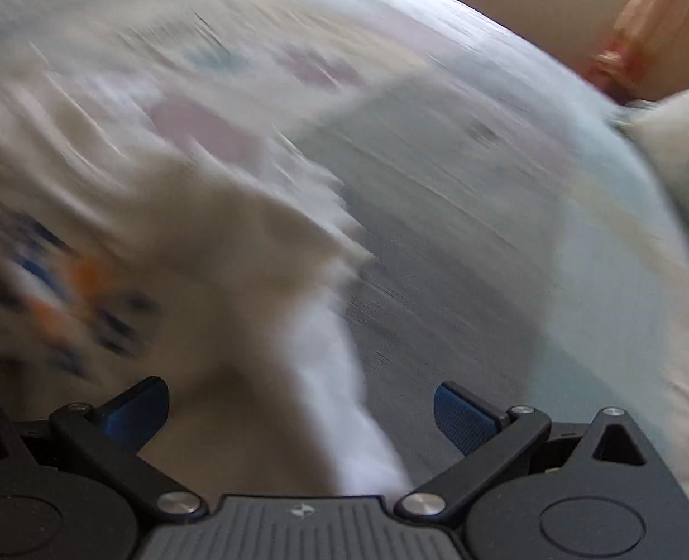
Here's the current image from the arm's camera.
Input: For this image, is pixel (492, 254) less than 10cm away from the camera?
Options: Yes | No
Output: No
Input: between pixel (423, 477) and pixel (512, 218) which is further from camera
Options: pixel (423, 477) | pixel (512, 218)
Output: pixel (512, 218)
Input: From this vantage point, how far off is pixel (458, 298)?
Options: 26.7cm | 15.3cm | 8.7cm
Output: 26.7cm
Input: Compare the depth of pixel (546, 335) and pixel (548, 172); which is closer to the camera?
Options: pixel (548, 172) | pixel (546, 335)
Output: pixel (546, 335)
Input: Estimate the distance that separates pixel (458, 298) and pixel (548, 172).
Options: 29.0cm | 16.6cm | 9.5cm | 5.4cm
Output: 29.0cm
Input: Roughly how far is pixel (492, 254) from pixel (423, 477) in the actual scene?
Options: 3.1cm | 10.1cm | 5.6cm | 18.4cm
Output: 18.4cm
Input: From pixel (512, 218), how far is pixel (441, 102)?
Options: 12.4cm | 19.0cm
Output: 19.0cm
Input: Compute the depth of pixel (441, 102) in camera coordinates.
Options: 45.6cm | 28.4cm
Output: 45.6cm
